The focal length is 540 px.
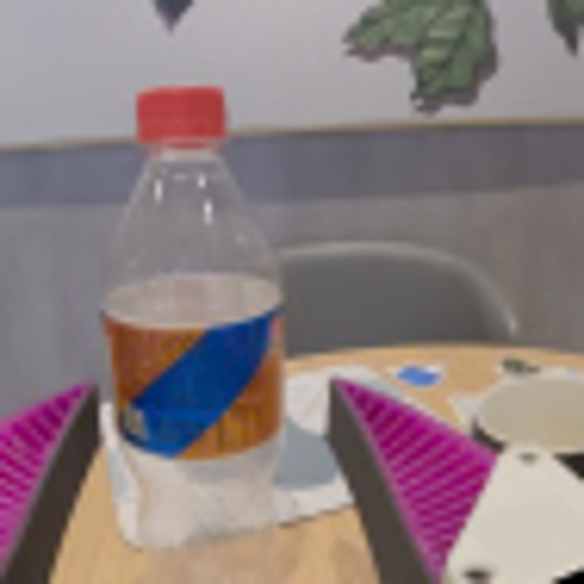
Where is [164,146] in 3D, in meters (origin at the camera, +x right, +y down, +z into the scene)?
(-0.040, -0.046, 0.166)

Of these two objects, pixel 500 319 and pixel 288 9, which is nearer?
pixel 500 319

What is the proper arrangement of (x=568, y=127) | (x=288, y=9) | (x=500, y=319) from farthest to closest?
(x=568, y=127) → (x=288, y=9) → (x=500, y=319)

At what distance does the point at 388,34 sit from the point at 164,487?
3.991ft

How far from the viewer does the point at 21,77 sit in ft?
3.876

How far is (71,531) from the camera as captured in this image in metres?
0.296

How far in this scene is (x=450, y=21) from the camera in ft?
3.781

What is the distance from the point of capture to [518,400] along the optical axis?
0.276 metres

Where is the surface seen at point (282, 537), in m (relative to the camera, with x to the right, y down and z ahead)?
(-0.001, 0.149, 0.304)

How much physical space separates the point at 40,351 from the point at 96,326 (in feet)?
0.666

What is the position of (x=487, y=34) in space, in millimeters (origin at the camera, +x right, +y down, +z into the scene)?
(501, -596, 1160)

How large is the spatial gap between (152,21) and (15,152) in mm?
505

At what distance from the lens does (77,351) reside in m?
1.421

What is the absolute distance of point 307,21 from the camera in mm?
1154

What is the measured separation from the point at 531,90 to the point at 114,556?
131.9 centimetres

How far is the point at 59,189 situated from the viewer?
1.296m

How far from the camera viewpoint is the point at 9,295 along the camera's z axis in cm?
138.1

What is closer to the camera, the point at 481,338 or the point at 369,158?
the point at 481,338

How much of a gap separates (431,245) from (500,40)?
538 mm

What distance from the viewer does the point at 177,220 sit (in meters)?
0.164

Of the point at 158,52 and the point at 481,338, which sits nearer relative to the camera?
the point at 481,338

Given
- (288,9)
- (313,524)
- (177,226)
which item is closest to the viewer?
(177,226)

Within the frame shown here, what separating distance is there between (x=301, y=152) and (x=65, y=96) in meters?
0.606
